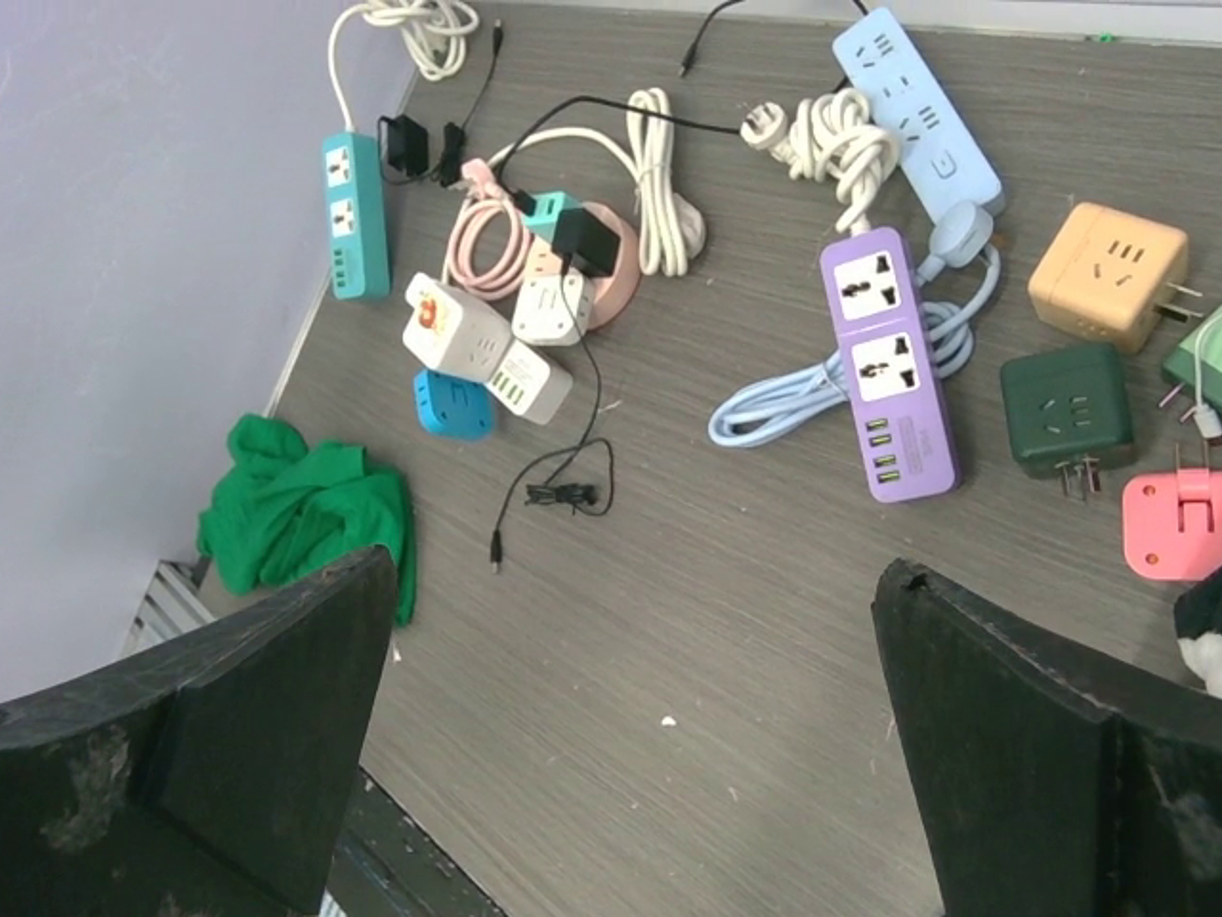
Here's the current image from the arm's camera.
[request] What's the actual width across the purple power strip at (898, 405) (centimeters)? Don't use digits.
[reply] Five centimetres
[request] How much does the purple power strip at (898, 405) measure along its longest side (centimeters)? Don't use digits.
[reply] Sixteen centimetres
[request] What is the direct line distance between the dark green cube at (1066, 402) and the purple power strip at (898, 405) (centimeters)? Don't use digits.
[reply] Nine centimetres
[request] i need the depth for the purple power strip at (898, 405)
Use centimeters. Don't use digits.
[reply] Forty-eight centimetres
